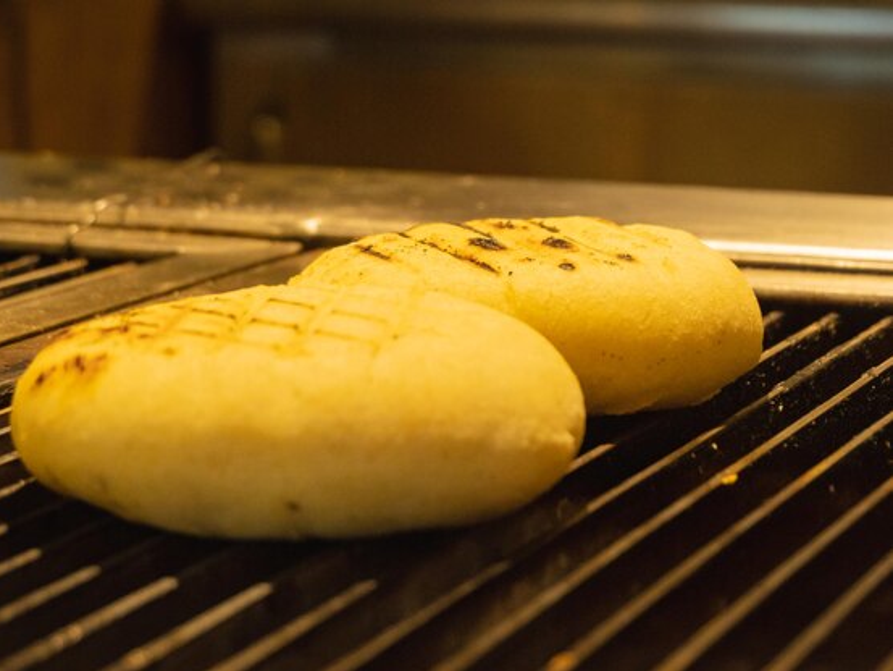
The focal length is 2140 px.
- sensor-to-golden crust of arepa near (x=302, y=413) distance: 40.5 centimeters
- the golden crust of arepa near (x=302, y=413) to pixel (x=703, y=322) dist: 10.8 centimeters
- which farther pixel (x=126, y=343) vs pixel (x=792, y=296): pixel (x=792, y=296)
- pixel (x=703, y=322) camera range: 46.8 centimeters
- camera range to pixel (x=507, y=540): 41.1 centimeters
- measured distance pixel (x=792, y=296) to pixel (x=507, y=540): 15.7 centimeters
